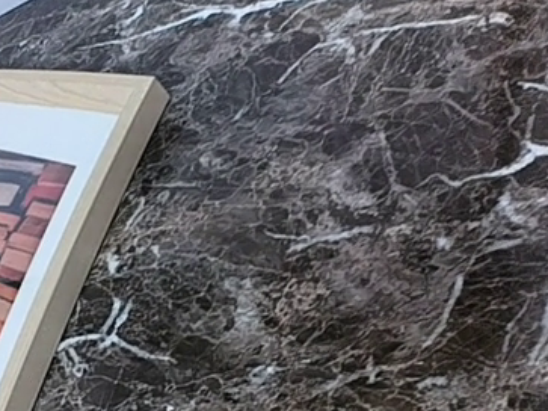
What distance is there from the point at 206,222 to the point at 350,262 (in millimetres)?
90

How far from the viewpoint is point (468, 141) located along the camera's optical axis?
28.6 cm

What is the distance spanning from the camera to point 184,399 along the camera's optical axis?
0.264 m

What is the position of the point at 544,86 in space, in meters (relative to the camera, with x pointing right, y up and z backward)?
(0.169, 0.075, -0.288)

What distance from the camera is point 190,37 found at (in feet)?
1.243

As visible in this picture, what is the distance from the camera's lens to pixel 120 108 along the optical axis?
34.8 centimetres

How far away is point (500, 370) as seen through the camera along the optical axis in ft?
0.758

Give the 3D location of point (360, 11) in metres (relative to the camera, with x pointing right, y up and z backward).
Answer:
(0.063, 0.137, -0.347)

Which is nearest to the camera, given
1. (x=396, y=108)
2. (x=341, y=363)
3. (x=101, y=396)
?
(x=341, y=363)

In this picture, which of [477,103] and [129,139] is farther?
[129,139]

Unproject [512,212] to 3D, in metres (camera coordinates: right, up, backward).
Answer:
(0.130, -0.001, -0.263)

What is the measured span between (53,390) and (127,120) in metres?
0.182

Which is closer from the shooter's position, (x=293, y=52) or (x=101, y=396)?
(x=101, y=396)

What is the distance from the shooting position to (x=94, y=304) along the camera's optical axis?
0.997ft

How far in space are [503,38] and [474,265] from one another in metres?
0.156

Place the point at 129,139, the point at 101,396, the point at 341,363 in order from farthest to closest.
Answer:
the point at 129,139
the point at 101,396
the point at 341,363

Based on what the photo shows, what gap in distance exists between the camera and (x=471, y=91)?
0.981 feet

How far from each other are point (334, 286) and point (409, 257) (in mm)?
43

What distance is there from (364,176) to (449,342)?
104 millimetres

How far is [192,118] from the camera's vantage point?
13.56 inches

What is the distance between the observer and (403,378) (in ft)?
0.794

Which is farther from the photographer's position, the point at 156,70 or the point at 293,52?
the point at 156,70

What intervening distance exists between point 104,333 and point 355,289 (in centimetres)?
15.1
